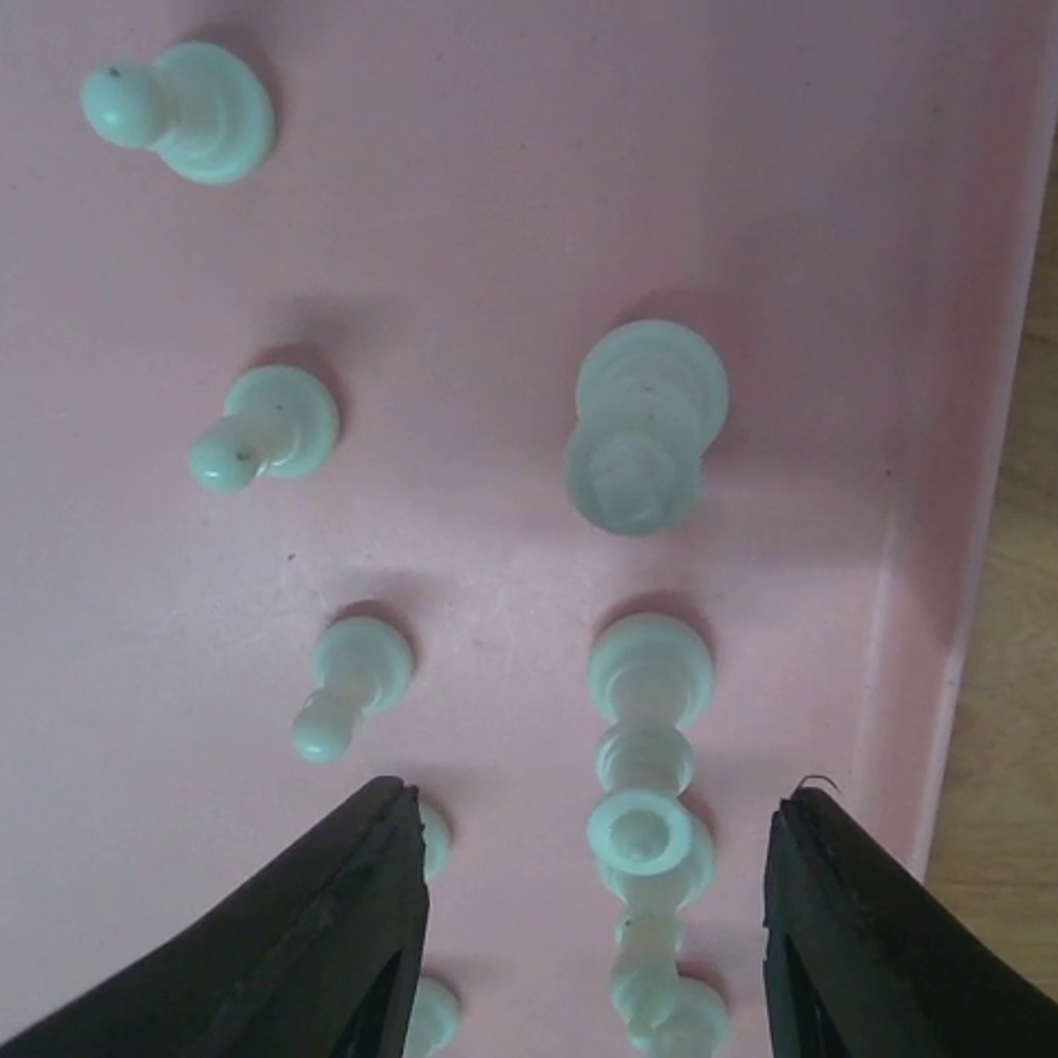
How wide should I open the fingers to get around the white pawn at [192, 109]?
0.022 meters
